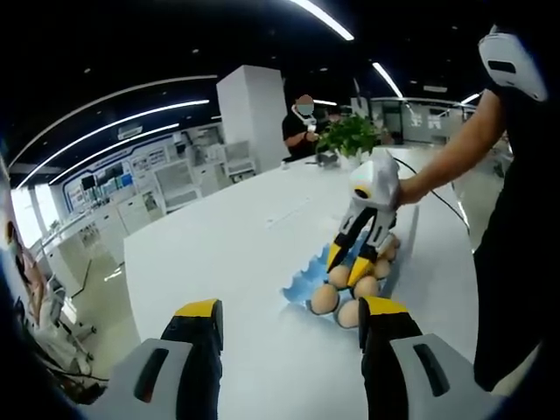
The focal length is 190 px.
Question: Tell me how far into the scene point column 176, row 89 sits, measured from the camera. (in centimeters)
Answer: It's 309.6 cm away.

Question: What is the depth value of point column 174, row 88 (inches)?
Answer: Around 118.7 in.

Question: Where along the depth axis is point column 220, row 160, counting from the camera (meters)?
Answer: Around 2.773 m.

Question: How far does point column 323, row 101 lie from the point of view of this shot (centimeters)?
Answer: It's roughly 456.8 cm from the lens.

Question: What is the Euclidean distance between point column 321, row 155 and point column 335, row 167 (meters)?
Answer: It comes to 0.135 m.

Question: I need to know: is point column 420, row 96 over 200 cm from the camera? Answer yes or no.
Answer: yes

